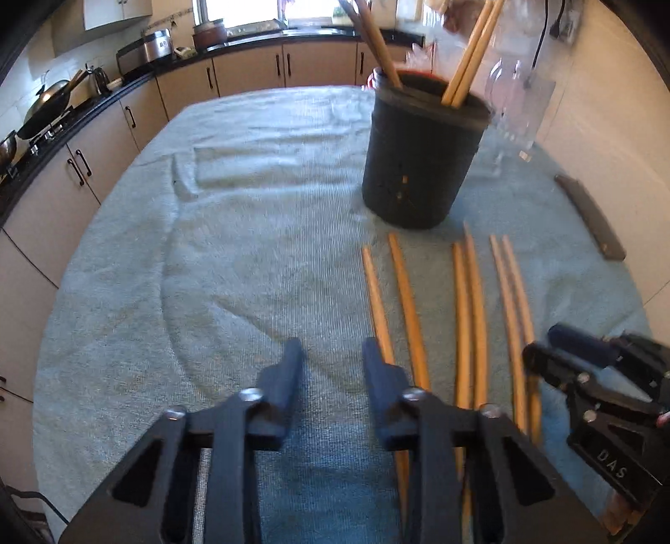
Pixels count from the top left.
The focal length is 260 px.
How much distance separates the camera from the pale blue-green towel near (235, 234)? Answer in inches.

roughly 7.0 in

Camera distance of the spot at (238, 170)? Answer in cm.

roughly 22.4 cm

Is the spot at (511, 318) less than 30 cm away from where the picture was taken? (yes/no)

yes

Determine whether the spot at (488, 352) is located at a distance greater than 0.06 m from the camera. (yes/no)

yes

